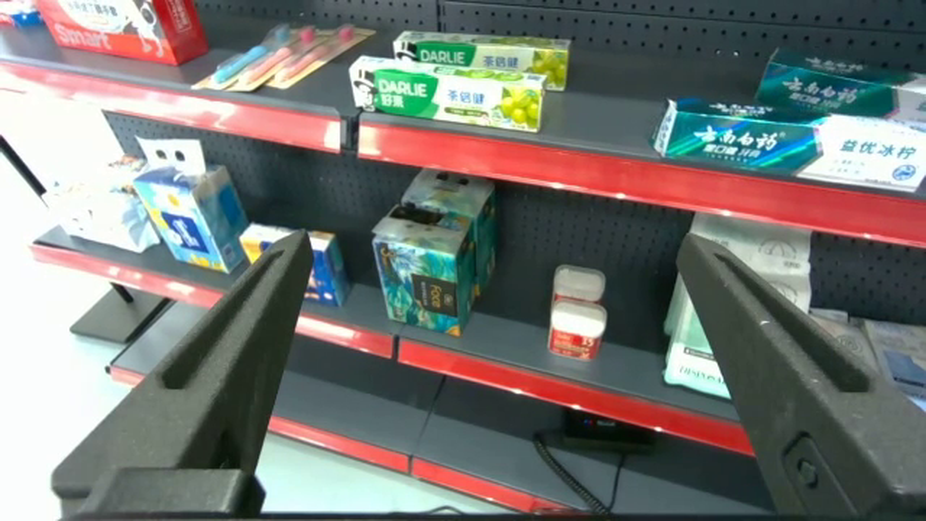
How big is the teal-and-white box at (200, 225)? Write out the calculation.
Physical size ~ 18.5 cm
Edge pixels: (177, 170), (220, 270)
Size in the image = sqrt((220 - 177)**2 + (270 - 170)**2) = 109 px
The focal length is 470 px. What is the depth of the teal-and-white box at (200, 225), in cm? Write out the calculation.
Distance from the camera = focal length * physical size / size in the image = 470 * 18.5 / 109 = 79.8 cm
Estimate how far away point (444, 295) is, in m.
0.722
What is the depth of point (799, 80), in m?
0.481
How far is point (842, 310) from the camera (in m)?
0.801
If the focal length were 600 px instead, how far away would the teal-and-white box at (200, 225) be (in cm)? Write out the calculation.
Distance from the camera = focal length * physical size / size in the image = 600 * 18.5 / 109 = 101.8 cm
